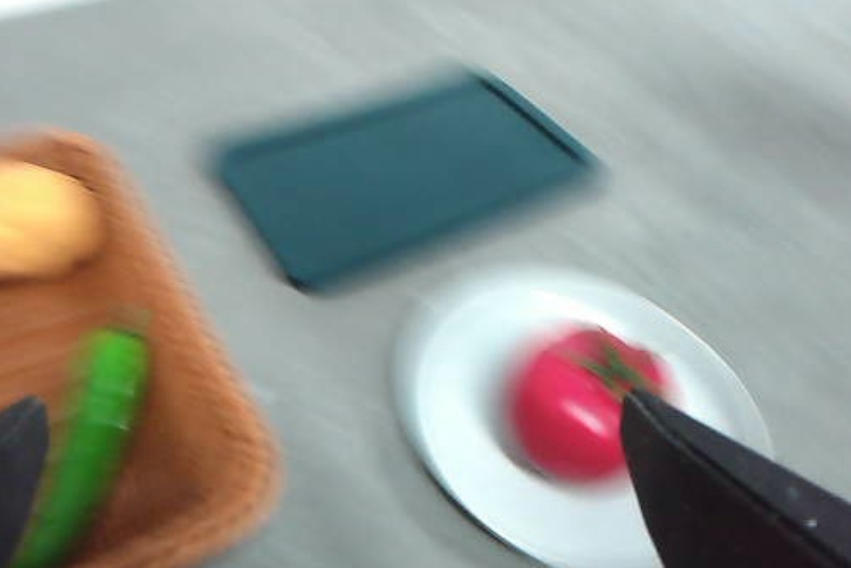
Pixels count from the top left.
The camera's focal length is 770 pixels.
1. How far must I push the gripper forward so the fingertips line up with the plate located at x=462, y=384?
27.6 cm
2. Which way, and how far, should the hand shift sideways to be centered on the blurry red blob located at x=573, y=404?
right by 10.9 cm
3. Estimate how far the plate located at x=462, y=384 sits to the left or right of the gripper tips.
right by 6.9 cm
